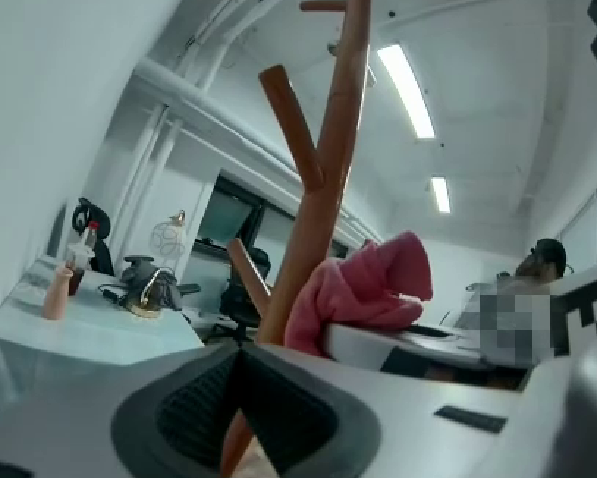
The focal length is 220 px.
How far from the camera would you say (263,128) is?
87.21 inches

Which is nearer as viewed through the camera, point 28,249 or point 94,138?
point 28,249

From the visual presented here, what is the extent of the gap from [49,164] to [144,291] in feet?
1.687

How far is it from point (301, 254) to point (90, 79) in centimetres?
79.7

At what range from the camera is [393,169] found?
379.6 centimetres

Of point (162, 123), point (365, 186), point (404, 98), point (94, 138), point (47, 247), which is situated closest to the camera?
point (47, 247)

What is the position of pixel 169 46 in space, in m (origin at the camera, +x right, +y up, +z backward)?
(-0.979, 1.693, -1.308)

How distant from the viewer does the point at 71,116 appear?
36.6 centimetres

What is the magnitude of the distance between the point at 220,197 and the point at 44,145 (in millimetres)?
2228

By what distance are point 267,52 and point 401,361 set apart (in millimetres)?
2829

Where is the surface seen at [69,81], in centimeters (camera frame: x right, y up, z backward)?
(-47.0, 36.5, -25.2)

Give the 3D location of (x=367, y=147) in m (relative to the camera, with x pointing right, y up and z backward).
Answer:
(1.108, 1.398, -3.379)

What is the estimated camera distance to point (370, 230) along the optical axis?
3.701m

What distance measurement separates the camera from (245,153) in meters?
1.956

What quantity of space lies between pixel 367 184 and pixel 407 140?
1173 mm

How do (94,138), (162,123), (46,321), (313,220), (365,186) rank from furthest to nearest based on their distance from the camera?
(365,186) > (162,123) > (94,138) > (46,321) > (313,220)

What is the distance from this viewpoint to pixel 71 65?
0.220 meters

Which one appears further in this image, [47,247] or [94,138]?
[94,138]

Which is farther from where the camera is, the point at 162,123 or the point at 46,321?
the point at 162,123

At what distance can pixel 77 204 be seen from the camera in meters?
1.000

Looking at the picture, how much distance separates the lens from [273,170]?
2250 millimetres

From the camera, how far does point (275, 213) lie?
301.6 cm

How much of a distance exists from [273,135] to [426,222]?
373.0cm
